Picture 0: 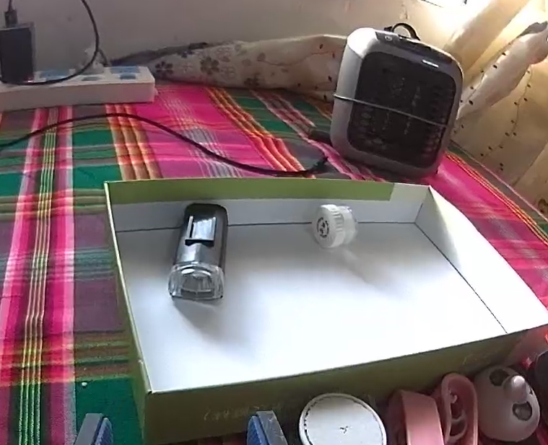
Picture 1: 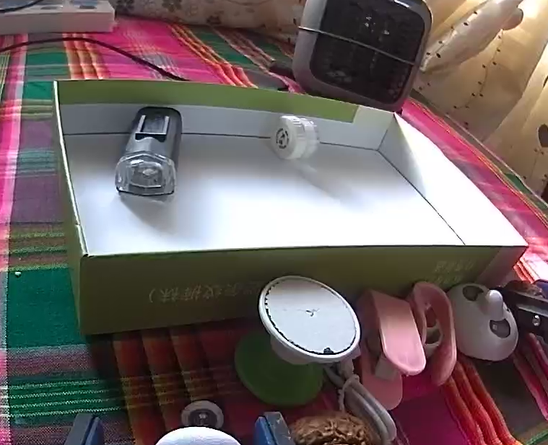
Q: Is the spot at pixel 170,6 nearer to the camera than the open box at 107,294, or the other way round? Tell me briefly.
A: That would be the open box at 107,294.
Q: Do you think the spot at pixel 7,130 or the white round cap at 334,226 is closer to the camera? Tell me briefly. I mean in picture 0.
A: The white round cap at 334,226 is closer.
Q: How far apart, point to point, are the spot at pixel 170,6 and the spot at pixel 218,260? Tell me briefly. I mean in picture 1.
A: Best guess: 0.488 meters.
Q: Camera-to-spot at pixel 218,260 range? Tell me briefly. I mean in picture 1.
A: That's 0.135 meters.
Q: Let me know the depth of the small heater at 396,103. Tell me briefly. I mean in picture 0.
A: About 0.397 meters.
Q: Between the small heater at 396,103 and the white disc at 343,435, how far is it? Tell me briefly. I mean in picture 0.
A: 0.329 meters or so.
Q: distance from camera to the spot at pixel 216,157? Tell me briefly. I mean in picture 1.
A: Looks like 0.252 meters.
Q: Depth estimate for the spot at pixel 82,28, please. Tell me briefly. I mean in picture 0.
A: The depth is 0.511 meters.
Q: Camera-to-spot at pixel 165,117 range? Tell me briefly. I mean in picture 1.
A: Close to 0.229 meters.
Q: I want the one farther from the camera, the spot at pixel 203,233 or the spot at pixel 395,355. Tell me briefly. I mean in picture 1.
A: The spot at pixel 203,233, I'd say.
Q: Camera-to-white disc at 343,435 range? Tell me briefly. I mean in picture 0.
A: About 0.140 meters.
